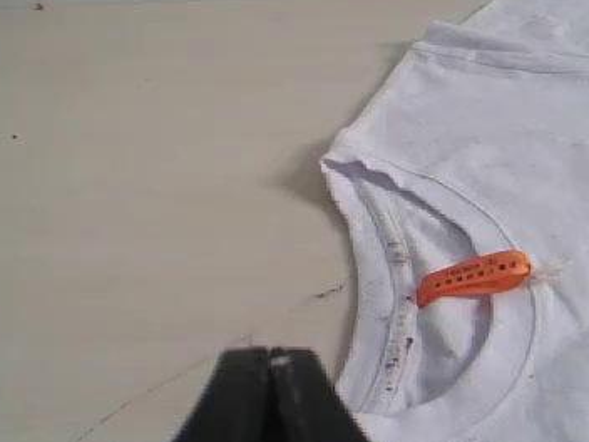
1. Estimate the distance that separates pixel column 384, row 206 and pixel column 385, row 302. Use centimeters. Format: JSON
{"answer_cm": 7.1}
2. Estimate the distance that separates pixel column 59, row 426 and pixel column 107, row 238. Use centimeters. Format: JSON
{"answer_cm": 11.7}
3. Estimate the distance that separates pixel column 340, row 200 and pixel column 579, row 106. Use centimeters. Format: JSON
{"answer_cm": 17.2}
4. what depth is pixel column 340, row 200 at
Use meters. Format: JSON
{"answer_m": 0.433}
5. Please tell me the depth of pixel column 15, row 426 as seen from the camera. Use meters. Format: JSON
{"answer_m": 0.327}
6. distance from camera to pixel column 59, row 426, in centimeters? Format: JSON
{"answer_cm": 32.6}
